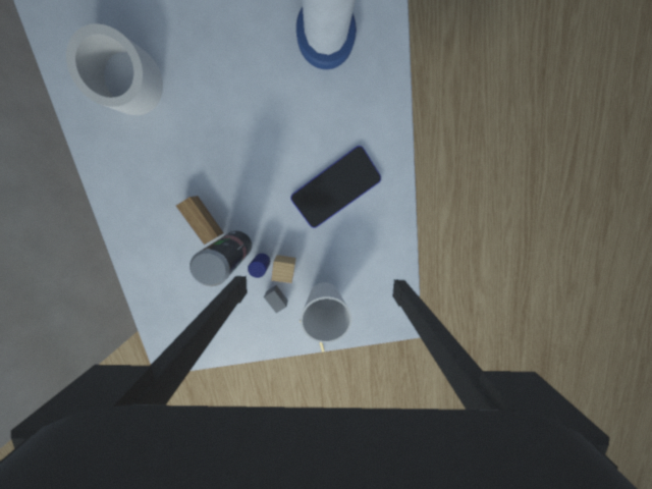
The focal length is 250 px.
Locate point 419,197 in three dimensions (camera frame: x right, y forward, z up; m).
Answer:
(0.520, 1.385, 0.264)

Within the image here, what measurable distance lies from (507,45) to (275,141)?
1493 mm

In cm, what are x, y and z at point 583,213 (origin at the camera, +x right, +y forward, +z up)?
(150.3, 145.0, 18.2)

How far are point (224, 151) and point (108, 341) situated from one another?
610 millimetres

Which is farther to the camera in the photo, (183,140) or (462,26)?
(462,26)

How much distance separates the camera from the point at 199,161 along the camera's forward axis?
16.60 inches

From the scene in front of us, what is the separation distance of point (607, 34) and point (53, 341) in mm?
2420

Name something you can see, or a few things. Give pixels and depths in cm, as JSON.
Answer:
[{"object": "can", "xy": [220, 259], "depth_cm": 32.8}, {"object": "phone", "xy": [336, 186], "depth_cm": 43.4}, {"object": "block", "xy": [283, 269], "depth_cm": 43.8}, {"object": "cylinder", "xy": [259, 265], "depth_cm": 42.3}, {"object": "cup", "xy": [325, 314], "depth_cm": 48.4}]

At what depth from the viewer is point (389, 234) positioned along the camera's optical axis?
469 mm

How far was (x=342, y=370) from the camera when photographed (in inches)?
65.18

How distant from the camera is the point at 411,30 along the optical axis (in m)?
1.182

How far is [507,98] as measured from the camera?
1.276 metres

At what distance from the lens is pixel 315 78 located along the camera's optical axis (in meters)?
0.398

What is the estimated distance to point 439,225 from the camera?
143.1 centimetres

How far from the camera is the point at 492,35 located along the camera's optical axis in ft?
3.941

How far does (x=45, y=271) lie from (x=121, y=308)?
8.46 inches

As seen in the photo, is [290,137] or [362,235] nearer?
[290,137]
